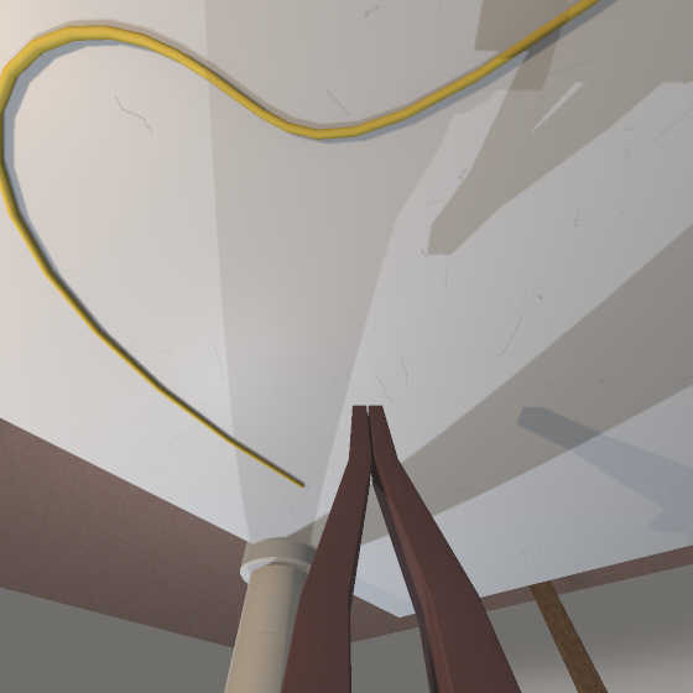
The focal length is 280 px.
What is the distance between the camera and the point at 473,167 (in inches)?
5.10

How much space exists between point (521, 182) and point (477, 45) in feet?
0.187

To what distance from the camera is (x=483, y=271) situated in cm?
15.6

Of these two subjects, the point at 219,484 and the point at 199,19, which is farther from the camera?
the point at 219,484

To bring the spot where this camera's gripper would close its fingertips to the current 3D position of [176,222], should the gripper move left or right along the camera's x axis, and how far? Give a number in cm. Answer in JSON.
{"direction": "left", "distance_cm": 9.4}

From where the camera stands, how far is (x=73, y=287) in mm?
156

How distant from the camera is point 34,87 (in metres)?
0.112

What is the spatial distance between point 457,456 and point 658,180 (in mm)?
216

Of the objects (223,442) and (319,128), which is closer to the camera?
(319,128)

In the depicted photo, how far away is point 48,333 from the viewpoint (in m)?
0.171

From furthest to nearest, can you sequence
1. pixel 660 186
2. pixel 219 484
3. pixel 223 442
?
pixel 219 484
pixel 223 442
pixel 660 186

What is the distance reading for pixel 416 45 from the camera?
0.108m

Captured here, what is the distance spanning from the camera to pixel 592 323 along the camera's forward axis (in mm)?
176

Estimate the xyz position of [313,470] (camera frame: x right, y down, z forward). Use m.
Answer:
(-0.030, 0.113, 0.250)

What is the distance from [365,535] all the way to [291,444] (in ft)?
0.569

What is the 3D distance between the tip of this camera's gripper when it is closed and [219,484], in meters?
0.217

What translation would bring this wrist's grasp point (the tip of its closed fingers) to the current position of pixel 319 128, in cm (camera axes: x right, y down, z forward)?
(-2.0, -12.5, 0.7)

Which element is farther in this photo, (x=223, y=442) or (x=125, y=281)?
(x=223, y=442)

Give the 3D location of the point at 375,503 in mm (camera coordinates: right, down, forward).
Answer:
(30, 159, 281)

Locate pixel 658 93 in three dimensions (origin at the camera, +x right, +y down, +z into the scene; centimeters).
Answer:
(13.2, -10.7, 11.7)

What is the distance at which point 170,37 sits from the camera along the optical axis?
105 mm

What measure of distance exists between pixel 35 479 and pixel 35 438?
0.435 m

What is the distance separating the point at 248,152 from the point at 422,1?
0.281ft

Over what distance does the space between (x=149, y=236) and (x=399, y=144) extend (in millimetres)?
131

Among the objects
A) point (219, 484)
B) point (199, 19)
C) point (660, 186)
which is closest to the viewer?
point (199, 19)

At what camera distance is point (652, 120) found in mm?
122

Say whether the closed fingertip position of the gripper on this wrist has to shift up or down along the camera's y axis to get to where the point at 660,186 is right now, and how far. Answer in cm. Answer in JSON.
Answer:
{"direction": "up", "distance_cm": 10.8}
